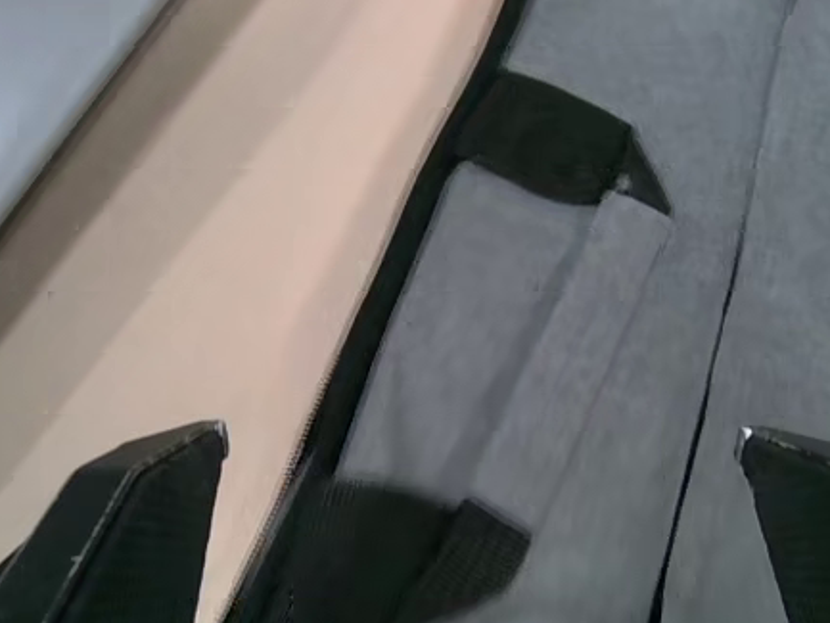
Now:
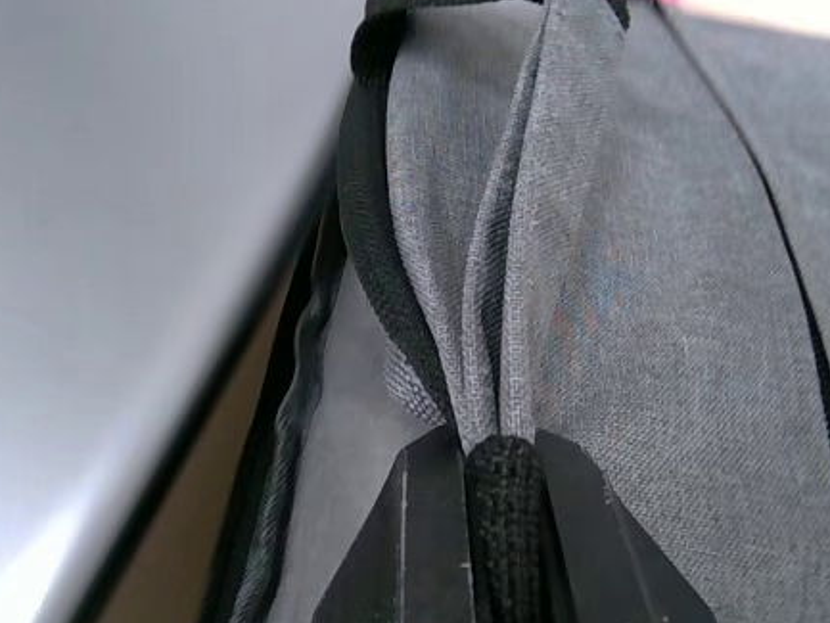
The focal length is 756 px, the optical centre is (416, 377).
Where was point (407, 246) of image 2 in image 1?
moved
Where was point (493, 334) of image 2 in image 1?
moved
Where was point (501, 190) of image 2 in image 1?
moved
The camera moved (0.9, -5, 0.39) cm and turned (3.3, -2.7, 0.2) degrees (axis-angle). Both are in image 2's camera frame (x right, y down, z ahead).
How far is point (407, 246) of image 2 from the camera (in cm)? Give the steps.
Same point in image 1: it moved, so can't triangulate
Estimated depth ≈ 10.6 cm
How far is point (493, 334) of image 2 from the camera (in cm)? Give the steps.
Same point in image 1: it moved, so can't triangulate
Estimated depth ≈ 9.8 cm
